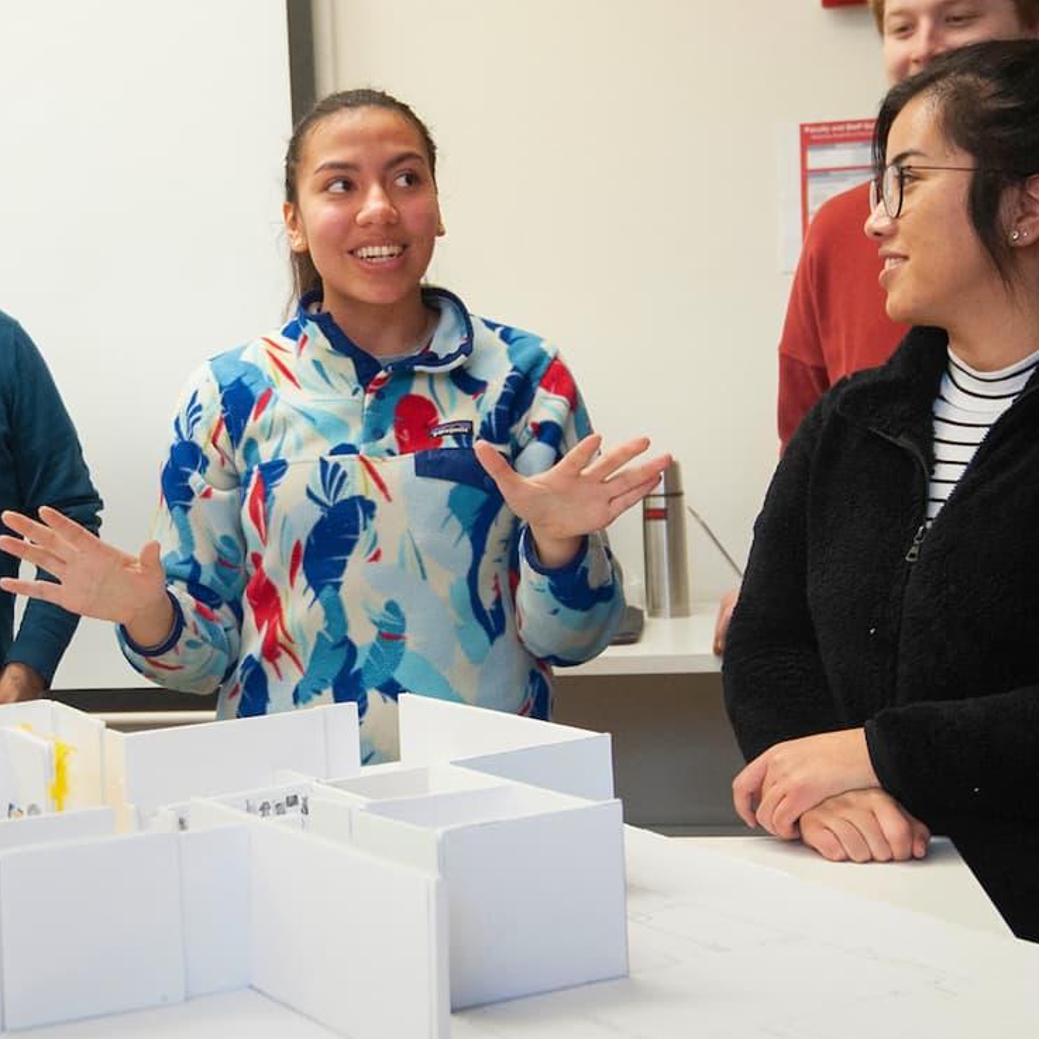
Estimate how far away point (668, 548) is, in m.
3.053
